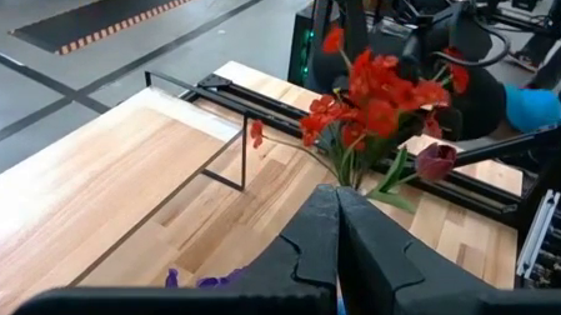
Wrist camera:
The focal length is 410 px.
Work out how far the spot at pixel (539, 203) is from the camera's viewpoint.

Roughly 0.68 meters from the viewpoint.

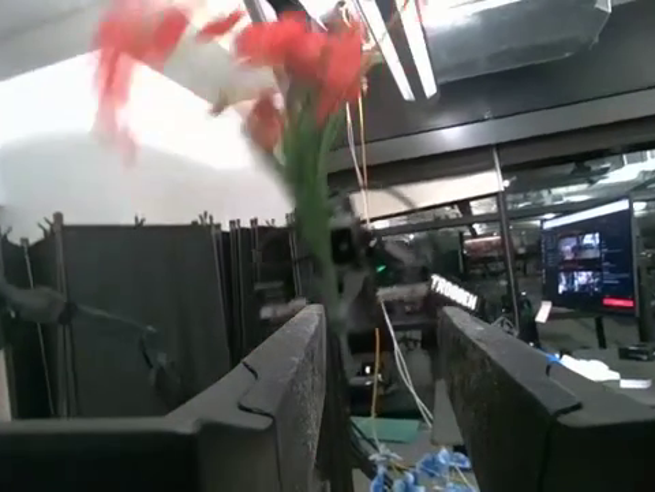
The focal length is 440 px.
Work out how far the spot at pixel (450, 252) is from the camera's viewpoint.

Roughly 3.65 meters from the viewpoint.

